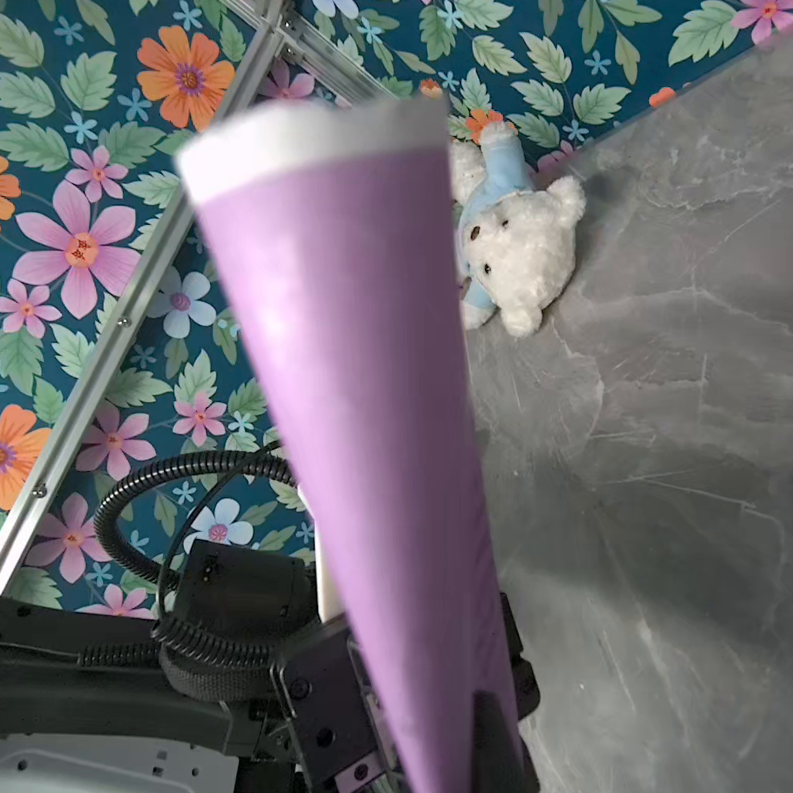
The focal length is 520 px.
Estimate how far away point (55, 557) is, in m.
0.65
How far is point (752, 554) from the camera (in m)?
0.30
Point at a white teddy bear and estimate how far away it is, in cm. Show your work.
Pixel: (515, 229)
Edges: (514, 129), (528, 333)
Apparent size = √((528 − 514)² + (333 − 129)²) = 204 px
True size ≈ 21.0 cm
Distance from the camera = focal length × true size / apparent size = 520 × 21.0 / 204 = 53.5 cm
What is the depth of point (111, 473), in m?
0.67
